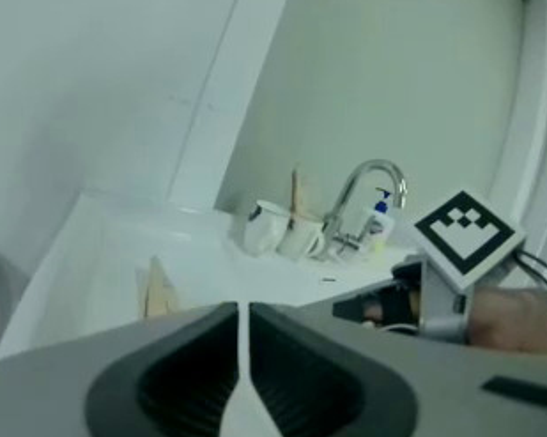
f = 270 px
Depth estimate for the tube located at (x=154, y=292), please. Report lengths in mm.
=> about 278 millimetres
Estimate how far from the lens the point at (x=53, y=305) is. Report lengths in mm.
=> about 193 millimetres
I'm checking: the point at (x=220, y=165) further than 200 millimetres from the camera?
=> yes
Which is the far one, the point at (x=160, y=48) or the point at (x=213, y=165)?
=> the point at (x=213, y=165)
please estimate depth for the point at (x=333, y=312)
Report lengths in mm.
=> about 195 millimetres
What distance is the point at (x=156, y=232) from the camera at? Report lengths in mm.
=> about 428 millimetres
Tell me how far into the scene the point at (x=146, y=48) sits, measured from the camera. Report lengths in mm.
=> about 365 millimetres
